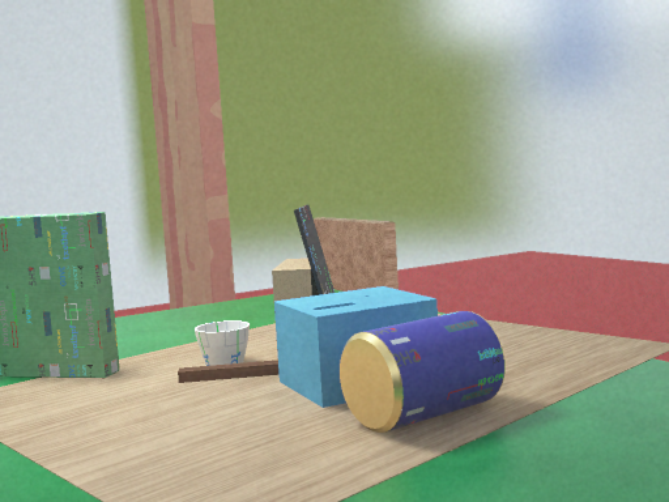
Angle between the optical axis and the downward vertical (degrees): 84
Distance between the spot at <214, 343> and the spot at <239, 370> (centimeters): 4.2
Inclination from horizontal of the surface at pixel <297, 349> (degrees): 90
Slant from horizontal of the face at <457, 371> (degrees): 84
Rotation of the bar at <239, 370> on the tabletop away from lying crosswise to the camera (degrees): 6
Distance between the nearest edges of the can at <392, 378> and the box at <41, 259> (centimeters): 28.8
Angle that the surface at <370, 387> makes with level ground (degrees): 90
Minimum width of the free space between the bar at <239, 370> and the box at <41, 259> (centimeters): 8.0
